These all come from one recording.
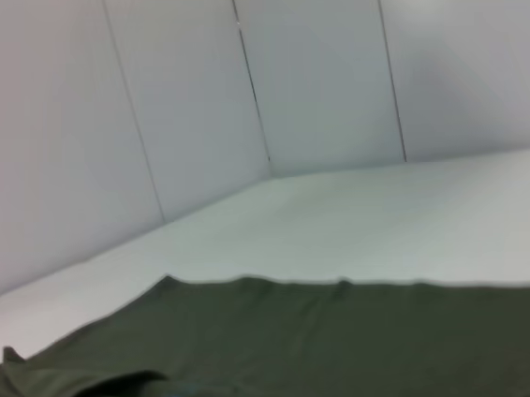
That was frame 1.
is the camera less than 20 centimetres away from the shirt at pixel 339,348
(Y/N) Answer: N
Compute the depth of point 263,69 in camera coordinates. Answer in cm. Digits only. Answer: 140.5
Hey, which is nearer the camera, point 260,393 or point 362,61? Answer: point 260,393
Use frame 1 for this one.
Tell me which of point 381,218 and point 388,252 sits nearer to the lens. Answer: point 388,252
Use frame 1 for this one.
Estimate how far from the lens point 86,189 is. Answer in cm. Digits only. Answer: 108.0
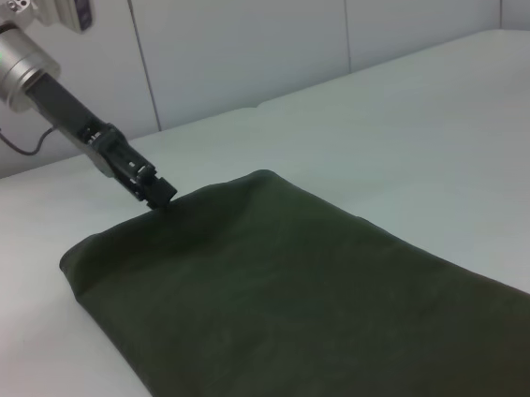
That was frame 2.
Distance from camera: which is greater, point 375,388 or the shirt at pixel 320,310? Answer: shirt at pixel 320,310
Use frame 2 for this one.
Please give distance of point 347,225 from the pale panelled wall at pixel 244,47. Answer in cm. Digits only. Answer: 52.4
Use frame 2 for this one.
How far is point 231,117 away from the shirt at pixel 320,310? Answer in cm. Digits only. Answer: 56.4
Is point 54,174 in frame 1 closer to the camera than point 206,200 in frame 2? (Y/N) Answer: N
